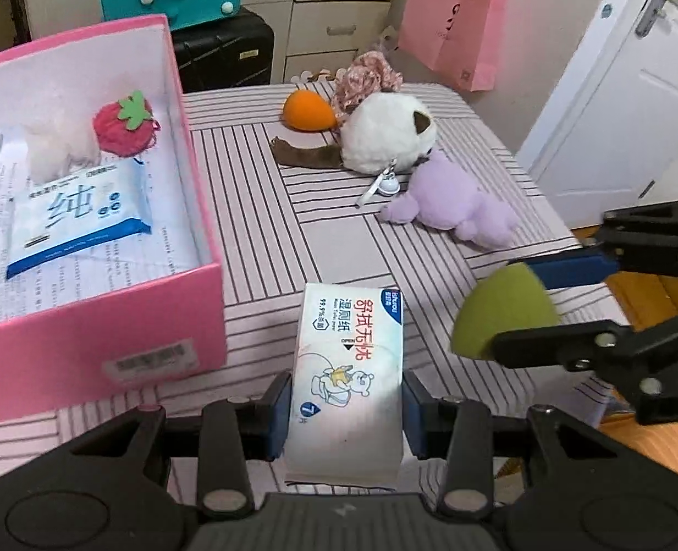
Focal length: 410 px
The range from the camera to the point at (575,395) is 283 mm.
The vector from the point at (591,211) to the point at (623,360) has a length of 1485 mm.
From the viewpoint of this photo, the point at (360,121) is 329 mm away.
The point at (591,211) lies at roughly 1312 mm from the camera.
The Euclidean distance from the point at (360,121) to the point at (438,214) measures 101 mm.
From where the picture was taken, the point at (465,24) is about 811 mm away.
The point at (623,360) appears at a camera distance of 120 mm.
